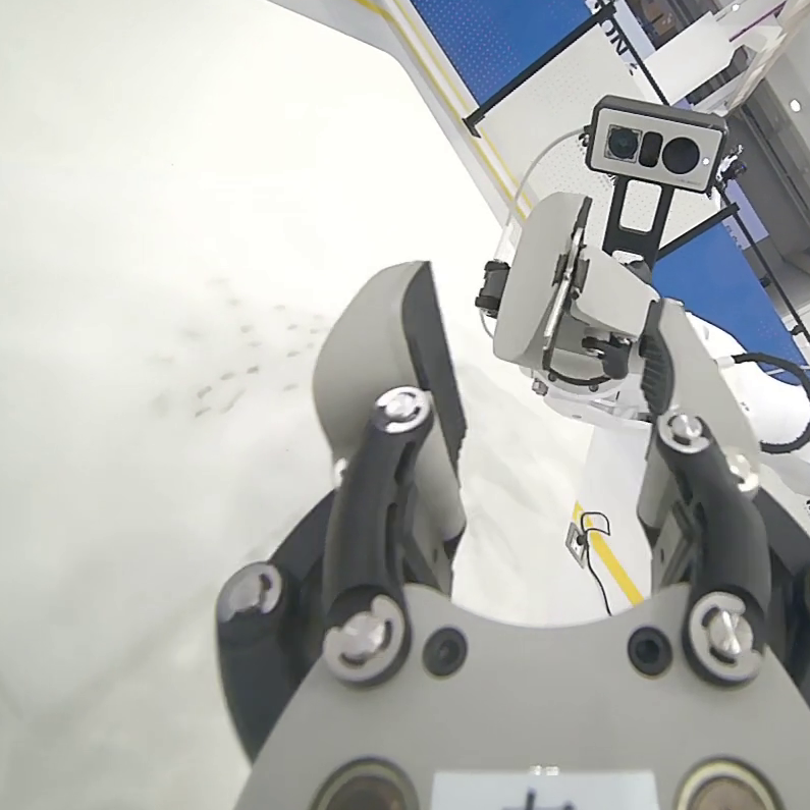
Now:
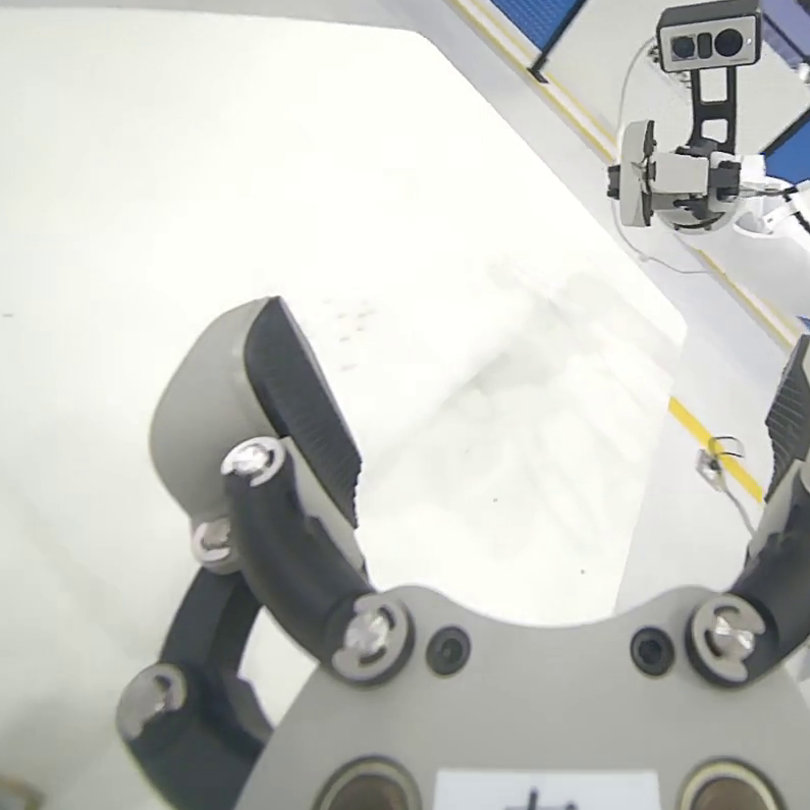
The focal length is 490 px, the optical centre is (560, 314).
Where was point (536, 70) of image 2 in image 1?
[471, 123]
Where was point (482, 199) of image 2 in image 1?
[437, 235]
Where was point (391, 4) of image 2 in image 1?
[339, 20]
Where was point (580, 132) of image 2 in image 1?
[500, 188]
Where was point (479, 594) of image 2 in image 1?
hidden
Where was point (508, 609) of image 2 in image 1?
hidden
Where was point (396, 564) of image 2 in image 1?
hidden
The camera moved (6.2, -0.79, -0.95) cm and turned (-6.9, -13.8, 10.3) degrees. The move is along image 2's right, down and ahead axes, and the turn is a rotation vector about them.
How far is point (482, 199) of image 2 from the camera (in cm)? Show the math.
In image 1: (437, 235)
Lens distortion: small
Without the rotation = (437, 235) rotated by (6.9, 13.8, -10.3) degrees = (538, 190)
Shift in x = 538 − 482 = 56 px
Pixels from centre = 538 − 560 = -22 px
Depth = (focal length × move right − pixels from centre × move ahead) ÷ shift = (490 × 6.2 − (-22) × (-0.95)) ÷ 56 = (3038 − 20.9) ÷ 56 = 3017.1 ÷ 56 = 53.9 cm
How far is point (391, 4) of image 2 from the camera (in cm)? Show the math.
In image 1: (339, 20)
Lens distortion: too large to triangulate
Estimated depth ≈ 248.1 cm
